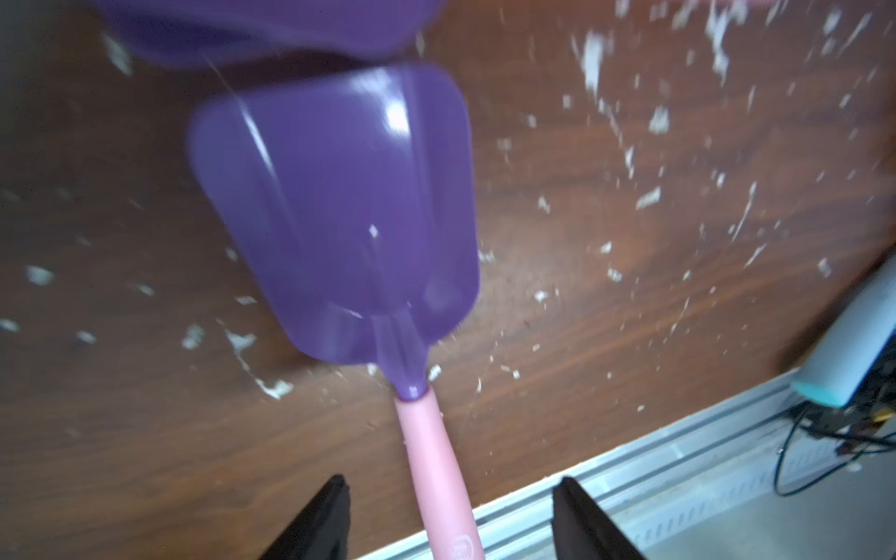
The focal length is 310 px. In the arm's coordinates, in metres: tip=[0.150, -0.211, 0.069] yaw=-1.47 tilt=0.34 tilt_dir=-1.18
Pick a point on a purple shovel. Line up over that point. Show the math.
Purple shovel: pixel (334, 164)
Where the gripper would land: (414, 379)
Offset right in the image ≈ -0.022 m
Offset up in the image ≈ 0.080 m
Image right, in the arm's axes = (cos(yaw), sin(yaw)) = (cos(-1.47), sin(-1.47)) = (0.101, -0.995)
Image up, in the arm's axes = (-sin(yaw), cos(yaw)) = (0.995, 0.101)
Move = offset right × image right + offset up × image up = -0.022 × (0.101, -0.995) + 0.080 × (0.995, 0.101) = (0.077, 0.030) m
New position = tip + move = (0.150, -0.211) + (0.077, 0.030) = (0.227, -0.181) m
Distance to move = √(0.077² + 0.030²) = 0.083 m
Lined up to begin with (within 0.02 m)? 0.083 ≥ 0.02, so no
